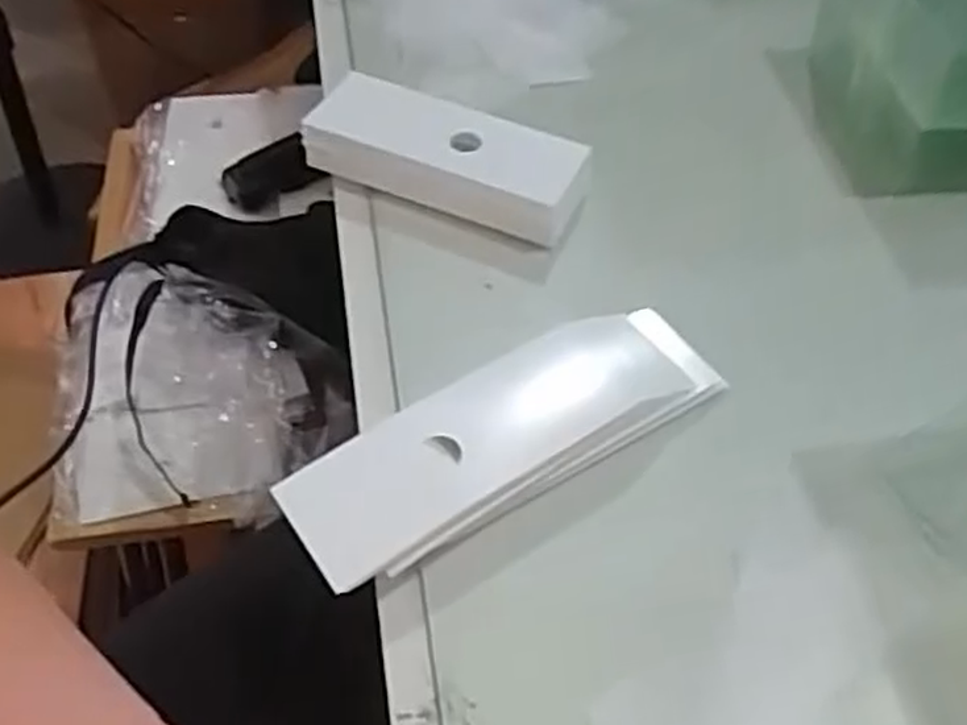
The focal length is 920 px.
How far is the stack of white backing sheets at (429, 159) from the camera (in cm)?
48.9
